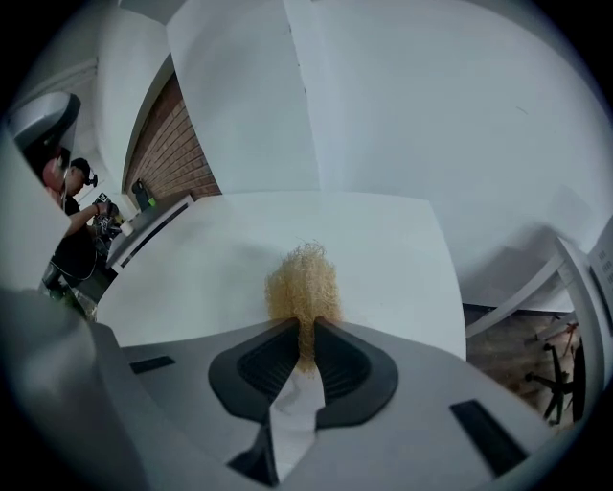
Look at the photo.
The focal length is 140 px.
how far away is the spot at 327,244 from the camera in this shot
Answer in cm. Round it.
Estimated at 20 centimetres.

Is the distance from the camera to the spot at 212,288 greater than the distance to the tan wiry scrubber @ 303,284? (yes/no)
yes

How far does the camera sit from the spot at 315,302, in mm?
Estimated at 106 millimetres.

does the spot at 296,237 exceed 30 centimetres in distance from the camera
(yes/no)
no

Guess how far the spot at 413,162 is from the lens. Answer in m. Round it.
That's 0.32 metres.

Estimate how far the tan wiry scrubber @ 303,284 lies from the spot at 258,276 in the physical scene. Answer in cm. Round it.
Estimated: 10 centimetres.

